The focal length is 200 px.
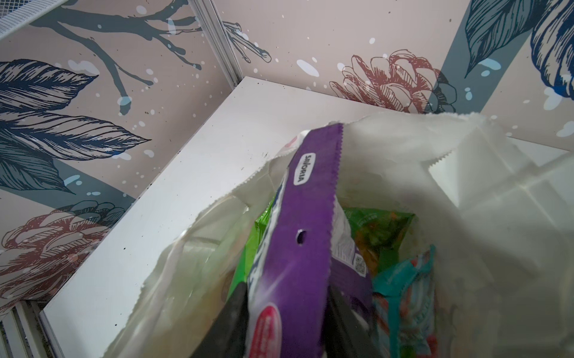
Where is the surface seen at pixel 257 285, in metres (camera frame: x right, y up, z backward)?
(-0.011, -0.039, -0.075)

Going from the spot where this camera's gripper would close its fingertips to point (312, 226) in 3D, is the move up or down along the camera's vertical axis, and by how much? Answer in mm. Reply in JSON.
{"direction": "up", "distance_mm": 31}

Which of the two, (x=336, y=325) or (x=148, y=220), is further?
(x=148, y=220)

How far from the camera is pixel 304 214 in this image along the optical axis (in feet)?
0.280

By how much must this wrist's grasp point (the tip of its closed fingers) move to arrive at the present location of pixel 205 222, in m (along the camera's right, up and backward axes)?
(-0.050, 0.023, -0.034)

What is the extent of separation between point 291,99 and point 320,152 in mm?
467

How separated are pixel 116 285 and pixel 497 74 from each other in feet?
2.525

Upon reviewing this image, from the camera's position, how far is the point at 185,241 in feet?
0.391

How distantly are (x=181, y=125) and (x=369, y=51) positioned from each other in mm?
524

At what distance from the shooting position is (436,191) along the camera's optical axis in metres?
0.159

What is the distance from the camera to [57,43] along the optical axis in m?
0.358

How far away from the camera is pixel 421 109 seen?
0.431 meters

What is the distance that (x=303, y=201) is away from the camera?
0.090 meters

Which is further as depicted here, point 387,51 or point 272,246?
point 387,51

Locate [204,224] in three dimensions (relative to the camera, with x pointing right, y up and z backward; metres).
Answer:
(-0.052, -0.029, -0.128)

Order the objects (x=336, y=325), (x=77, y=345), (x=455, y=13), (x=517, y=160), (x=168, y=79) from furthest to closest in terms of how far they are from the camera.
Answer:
(x=168, y=79) → (x=77, y=345) → (x=455, y=13) → (x=517, y=160) → (x=336, y=325)

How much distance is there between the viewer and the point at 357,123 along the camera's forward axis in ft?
0.468

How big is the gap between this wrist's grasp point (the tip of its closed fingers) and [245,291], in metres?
0.023

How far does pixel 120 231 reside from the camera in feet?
1.507

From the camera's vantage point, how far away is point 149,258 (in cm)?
40.8

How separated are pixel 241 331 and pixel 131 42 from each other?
0.590 m

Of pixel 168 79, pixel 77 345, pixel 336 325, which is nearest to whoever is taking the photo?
pixel 336 325

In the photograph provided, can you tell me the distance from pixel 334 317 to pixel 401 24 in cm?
44.0

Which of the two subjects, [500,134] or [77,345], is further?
[77,345]

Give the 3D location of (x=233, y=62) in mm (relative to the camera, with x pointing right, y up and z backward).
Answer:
(-167, 334, -632)

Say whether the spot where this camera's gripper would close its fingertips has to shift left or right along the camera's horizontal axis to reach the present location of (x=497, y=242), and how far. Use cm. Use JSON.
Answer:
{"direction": "right", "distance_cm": 12.5}

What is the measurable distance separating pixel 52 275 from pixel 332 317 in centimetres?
69.7
